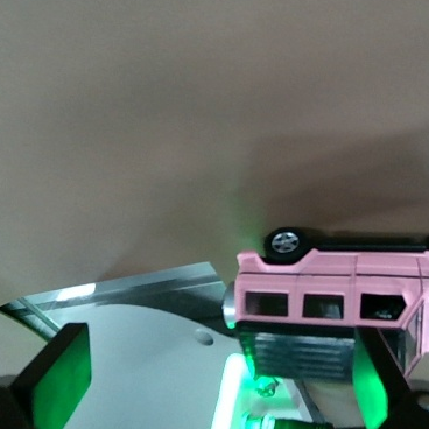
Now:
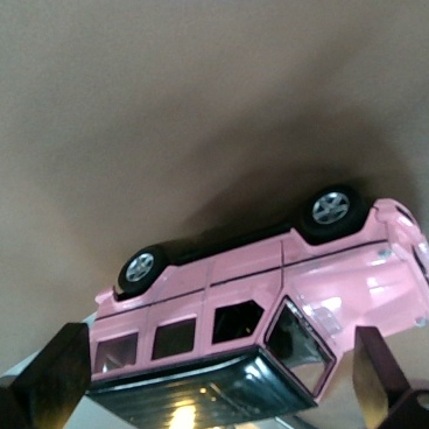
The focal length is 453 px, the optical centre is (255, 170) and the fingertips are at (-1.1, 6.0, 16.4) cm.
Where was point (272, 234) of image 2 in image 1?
[409, 250]
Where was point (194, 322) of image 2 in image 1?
[341, 298]
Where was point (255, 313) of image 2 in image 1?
[394, 305]
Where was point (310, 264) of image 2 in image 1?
out of view
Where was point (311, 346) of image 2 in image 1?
[413, 341]
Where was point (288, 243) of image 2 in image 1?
[423, 261]
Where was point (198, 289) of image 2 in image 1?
[344, 274]
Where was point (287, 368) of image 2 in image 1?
[402, 351]
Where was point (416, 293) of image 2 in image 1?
out of view
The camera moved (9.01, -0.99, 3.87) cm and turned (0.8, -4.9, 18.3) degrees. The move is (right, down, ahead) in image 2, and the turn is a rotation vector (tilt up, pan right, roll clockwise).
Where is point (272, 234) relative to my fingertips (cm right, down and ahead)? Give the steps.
In image 1: (409, 250)
Lens distortion: small
Corrected for the turn = (409, 250) rotated by (-0.8, 4.9, -18.3) degrees = (473, 199)
Shift in x = 473 - 272 = 201 px
Pixels from centre = 473 - 255 = 218 px
Depth = (focal length · move right - pixels from centre · move ahead) / shift = (453 · 9.01 - 218 · 3.87) / 201 = (4081.53 - 843.66) / 201 = 3237.87 / 201 = 16.1 cm
Right of the camera = (x - centre x) · depth / focal length = (272 - 255) · 16.1 / 453 = 0.6 cm
Down from the camera = (y - centre y) · depth / focal length = (234 - 170) · 16.1 / 453 = 2.3 cm
From the fingertips = (right, down, depth) - fingertips = (0.6, 2.3, 16.1) - (-1.1, 6.0, 16.4) = (1.7, -3.7, -0.3) cm
Between the fingers? no
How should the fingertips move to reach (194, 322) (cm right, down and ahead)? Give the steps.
In image 1: (341, 298)
Lens distortion: small
Corrected for the turn = (341, 298) rotated by (-0.8, 4.9, -18.3) degrees = (420, 267)
Shift in x = 420 - 194 = 226 px
Pixels from centre = 420 - 255 = 165 px
Depth = (focal length · move right - pixels from centre · move ahead) / shift = (453 · 9.01 - 165 · 3.87) / 226 = (4081.53 - 638.55) / 226 = 3442.98 / 226 = 15.2 cm
Right of the camera = (x - centre x) · depth / focal length = (194 - 255) · 15.2 / 453 = -2.0 cm
Down from the camera = (y - centre y) · depth / focal length = (322 - 170) · 15.2 / 453 = 5.1 cm
From the fingertips = (right, down, depth) - fingertips = (-2.0, 5.1, 15.2) - (-1.1, 6.0, 16.4) = (-0.9, -0.9, -1.2) cm
Between the fingers? maybe
